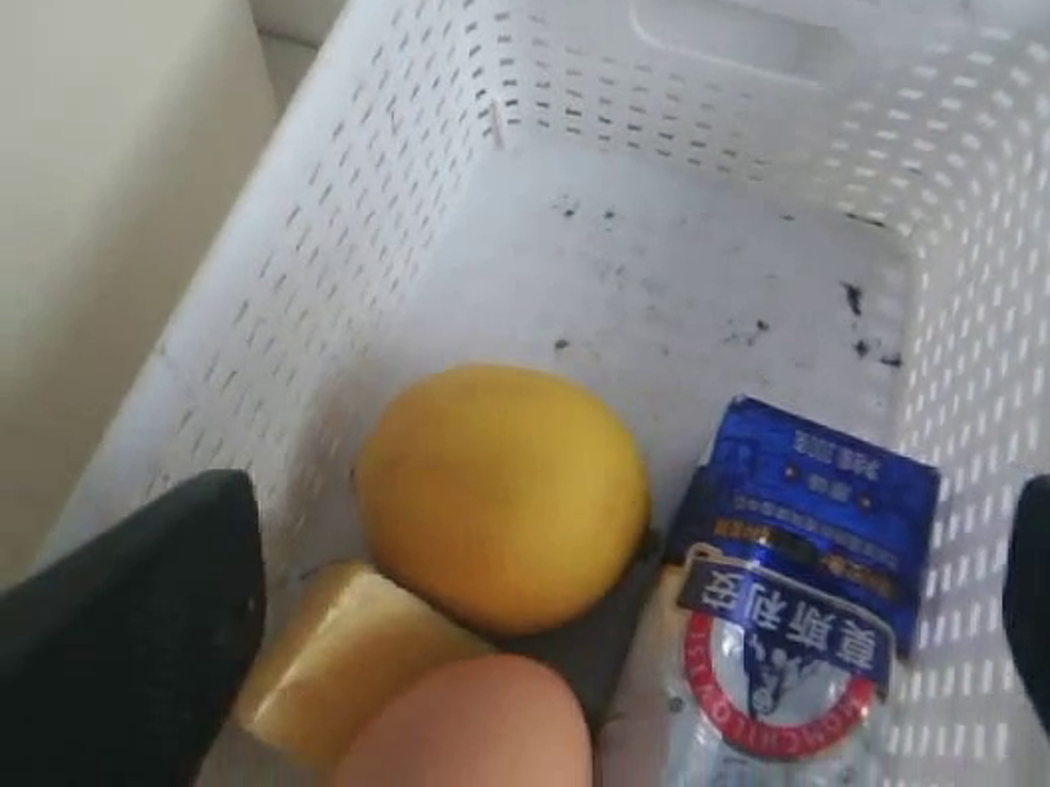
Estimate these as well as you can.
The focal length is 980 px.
<question>Would you mind estimating how wide the lemon is (centimeters)? A rough figure will do. Write numbers in words.</question>
<answer>six centimetres</answer>
<question>Tell me: the lemon or the egg, which is nearer the camera?</question>
<answer>the egg</answer>
<question>What's the z-distance of the milk carton from the camera (centimeters)? A rough figure will do. Write numbers in words.</question>
<answer>eighteen centimetres</answer>
<question>distance camera the cheese block
Measure in centimeters. A rough figure will do. Write numbers in words.</question>
<answer>eighteen centimetres</answer>
